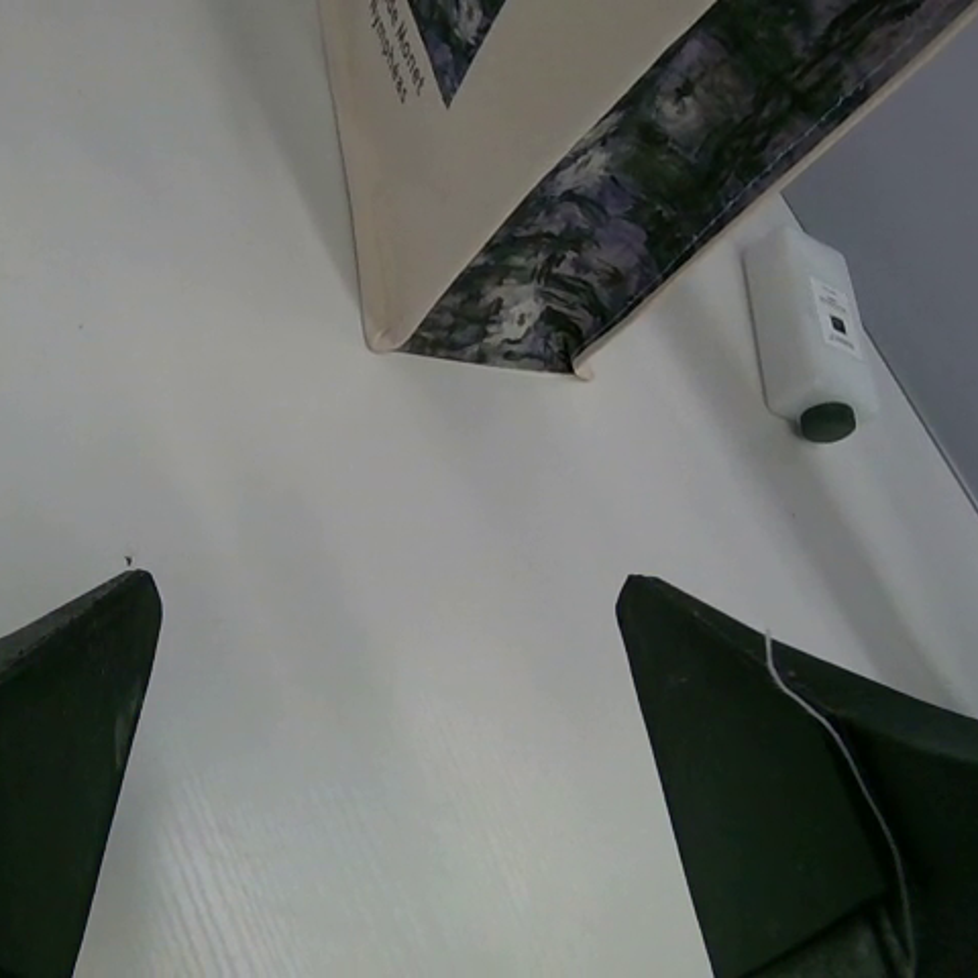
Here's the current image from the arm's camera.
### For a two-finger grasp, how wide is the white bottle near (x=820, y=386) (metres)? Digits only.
0.078

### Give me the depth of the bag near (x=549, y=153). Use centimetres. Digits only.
33.0

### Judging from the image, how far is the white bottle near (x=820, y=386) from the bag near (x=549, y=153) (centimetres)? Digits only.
33.4

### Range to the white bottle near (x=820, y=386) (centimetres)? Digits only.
55.9

